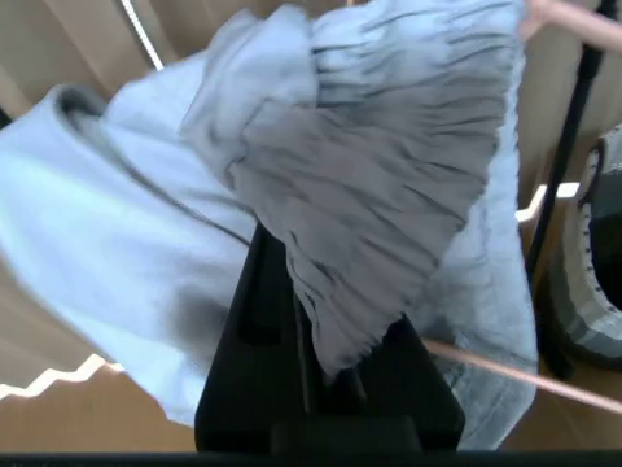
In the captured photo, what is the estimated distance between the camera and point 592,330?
84.1cm

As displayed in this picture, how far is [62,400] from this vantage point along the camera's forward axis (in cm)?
128.6

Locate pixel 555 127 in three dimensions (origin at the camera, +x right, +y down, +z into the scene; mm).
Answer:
(567, -247, 1038)

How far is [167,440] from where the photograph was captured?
1159 millimetres

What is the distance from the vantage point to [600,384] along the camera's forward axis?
1042mm

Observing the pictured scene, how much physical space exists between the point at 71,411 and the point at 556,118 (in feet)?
5.14

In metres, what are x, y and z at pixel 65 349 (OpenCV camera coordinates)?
(-0.712, 0.337, 1.163)

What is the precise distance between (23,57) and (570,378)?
128.5cm

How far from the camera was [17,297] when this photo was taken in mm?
956

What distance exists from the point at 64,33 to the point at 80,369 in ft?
3.49

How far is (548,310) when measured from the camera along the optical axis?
103.3 centimetres

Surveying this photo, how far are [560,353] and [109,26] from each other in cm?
118.1

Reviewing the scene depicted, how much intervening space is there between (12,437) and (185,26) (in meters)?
1.37

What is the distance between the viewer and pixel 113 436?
119.1 centimetres

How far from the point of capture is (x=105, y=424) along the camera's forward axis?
1.22 metres

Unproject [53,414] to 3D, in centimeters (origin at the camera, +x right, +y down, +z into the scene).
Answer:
(-81.6, 57.5, 126.5)

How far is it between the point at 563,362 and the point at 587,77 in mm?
772

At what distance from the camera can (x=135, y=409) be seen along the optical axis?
4.032 ft
